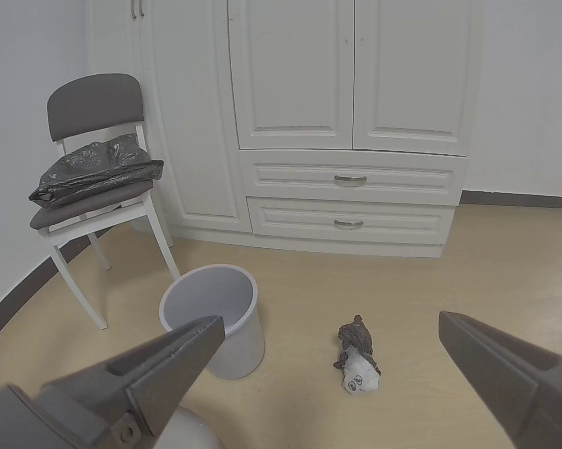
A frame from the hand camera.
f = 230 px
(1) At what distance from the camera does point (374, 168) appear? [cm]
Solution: about 70.5 centimeters
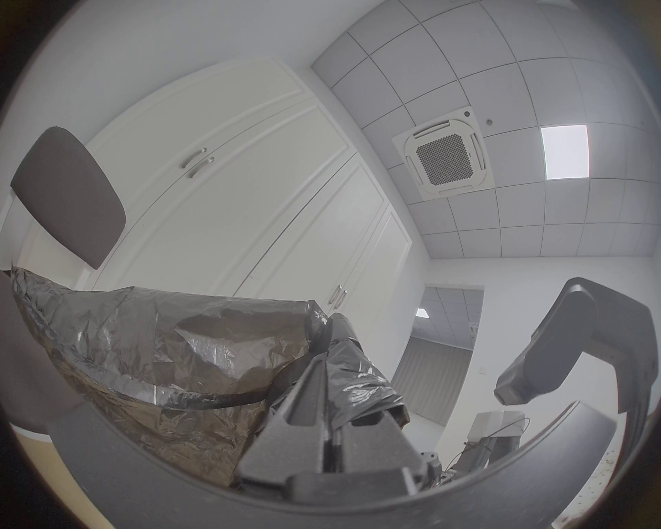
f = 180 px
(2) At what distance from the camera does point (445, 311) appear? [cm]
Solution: about 390.1 centimeters
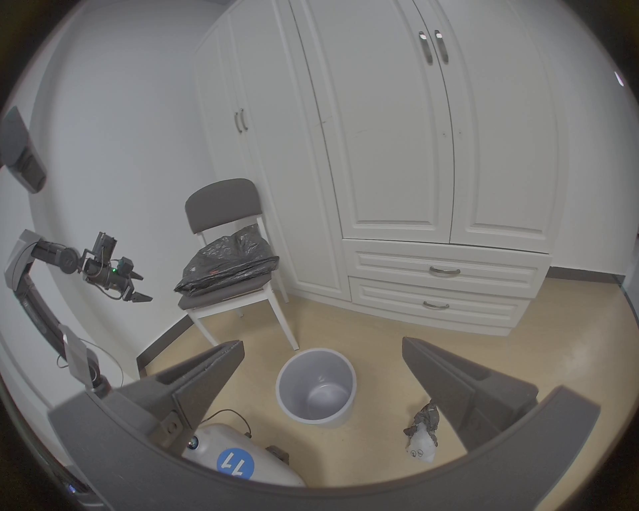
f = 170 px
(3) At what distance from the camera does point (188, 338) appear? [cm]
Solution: about 92.4 centimeters
